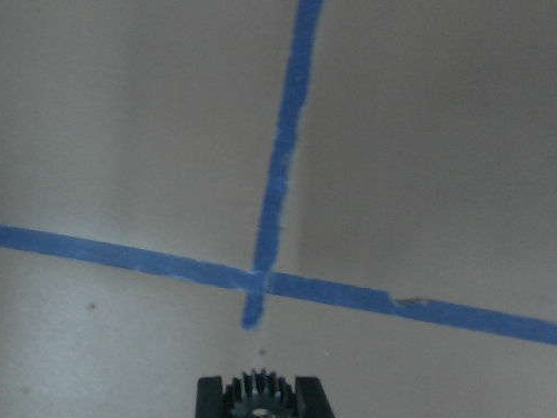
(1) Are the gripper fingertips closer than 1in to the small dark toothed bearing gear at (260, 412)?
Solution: Yep.
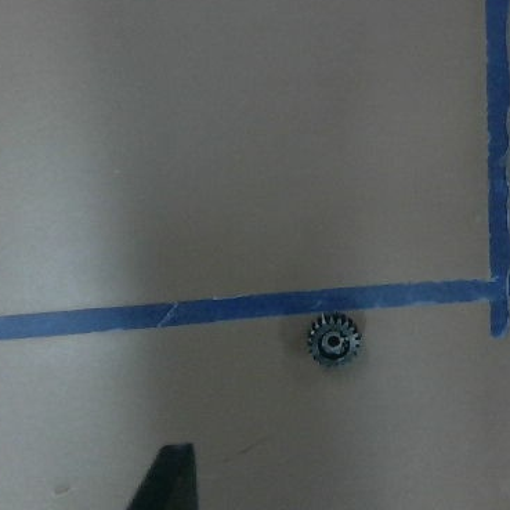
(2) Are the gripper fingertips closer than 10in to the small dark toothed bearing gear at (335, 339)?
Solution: Yep.
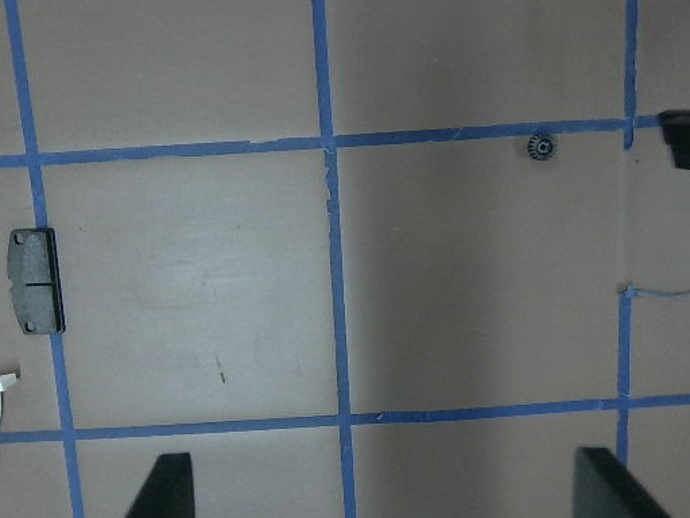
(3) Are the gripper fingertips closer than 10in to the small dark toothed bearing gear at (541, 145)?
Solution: Nope.
